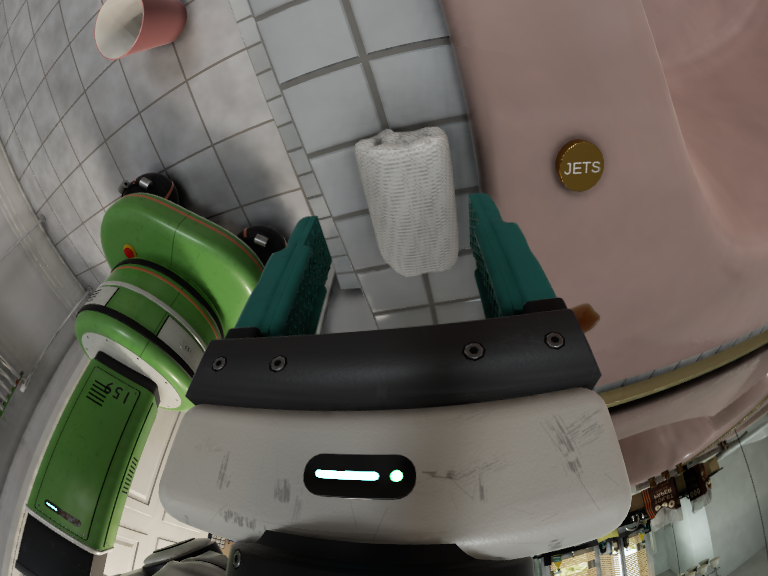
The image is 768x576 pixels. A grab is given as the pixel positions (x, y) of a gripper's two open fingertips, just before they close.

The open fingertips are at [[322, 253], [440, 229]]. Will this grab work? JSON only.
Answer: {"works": false, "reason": "finger_hits_object"}

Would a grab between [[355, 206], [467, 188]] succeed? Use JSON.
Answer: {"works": true}

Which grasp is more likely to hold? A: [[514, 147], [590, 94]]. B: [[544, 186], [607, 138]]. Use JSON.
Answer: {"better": "B", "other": "misses"}

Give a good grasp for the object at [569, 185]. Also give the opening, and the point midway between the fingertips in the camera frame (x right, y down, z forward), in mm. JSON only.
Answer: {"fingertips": [[555, 197], [599, 130]], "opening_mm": 57, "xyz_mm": [127, -82, 167]}

